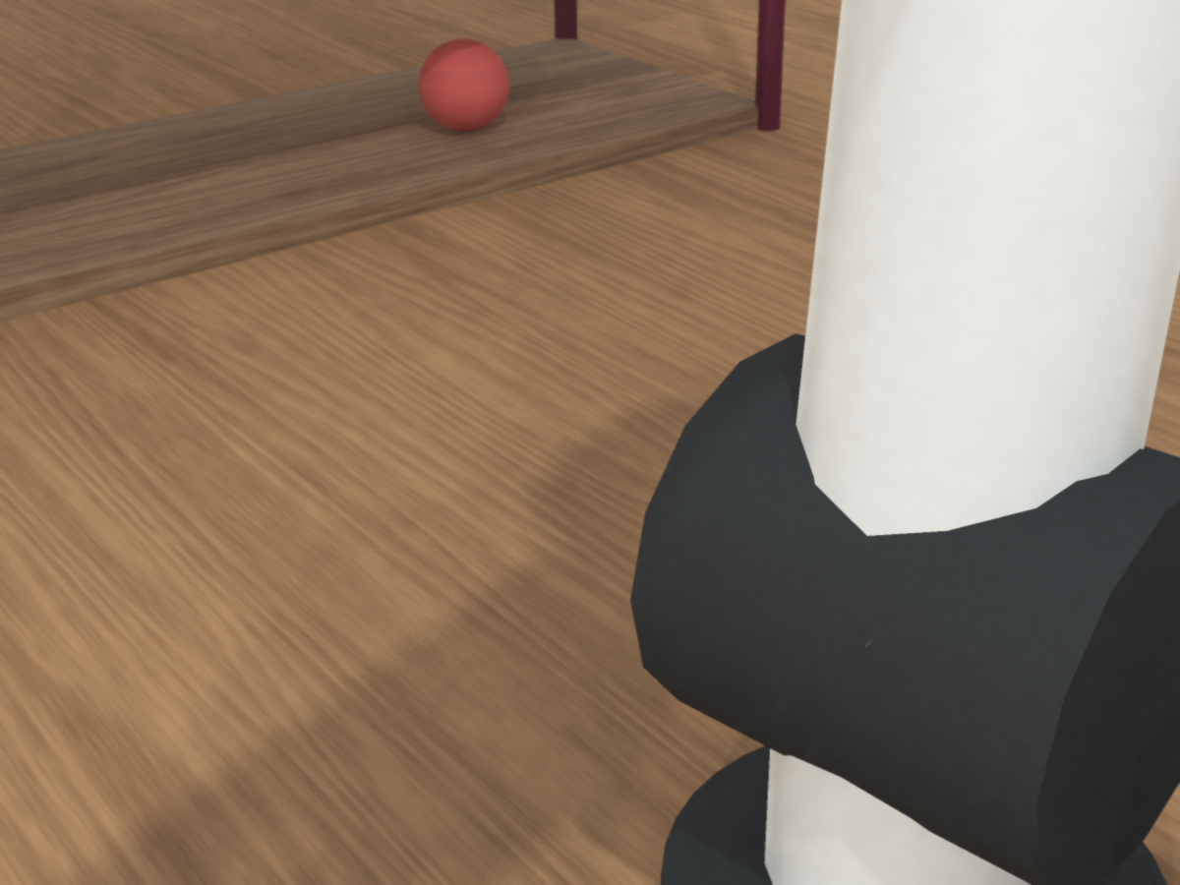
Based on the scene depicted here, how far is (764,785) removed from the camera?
1.570 ft

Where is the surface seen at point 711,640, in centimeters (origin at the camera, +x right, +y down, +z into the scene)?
(2.8, 4.6, 39.4)

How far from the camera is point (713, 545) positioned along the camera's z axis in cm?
39.0

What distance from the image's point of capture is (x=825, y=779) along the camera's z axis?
40.3 cm

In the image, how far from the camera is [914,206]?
33.9 centimetres

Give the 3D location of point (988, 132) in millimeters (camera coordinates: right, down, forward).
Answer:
(76, -59, 327)

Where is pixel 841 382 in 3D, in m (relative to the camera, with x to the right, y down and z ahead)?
(0.054, -0.013, 0.366)

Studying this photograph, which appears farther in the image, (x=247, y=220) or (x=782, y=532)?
(x=247, y=220)

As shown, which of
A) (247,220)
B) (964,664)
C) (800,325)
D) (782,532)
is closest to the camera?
(964,664)

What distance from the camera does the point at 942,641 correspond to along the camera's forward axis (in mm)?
353

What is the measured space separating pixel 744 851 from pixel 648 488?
0.263 metres

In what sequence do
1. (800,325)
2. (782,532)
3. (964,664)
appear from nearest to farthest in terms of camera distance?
(964,664), (782,532), (800,325)

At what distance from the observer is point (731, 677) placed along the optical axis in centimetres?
39.7

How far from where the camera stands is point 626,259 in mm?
925

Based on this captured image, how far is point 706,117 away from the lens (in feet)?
3.607

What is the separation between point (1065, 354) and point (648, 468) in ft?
1.249

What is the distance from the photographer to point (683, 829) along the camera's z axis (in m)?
0.463

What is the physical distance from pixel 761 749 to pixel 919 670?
0.143 meters

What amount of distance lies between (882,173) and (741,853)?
19.8cm

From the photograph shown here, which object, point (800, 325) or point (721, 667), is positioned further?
point (800, 325)

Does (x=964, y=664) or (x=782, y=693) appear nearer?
(x=964, y=664)

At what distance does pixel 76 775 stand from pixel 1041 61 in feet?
1.234
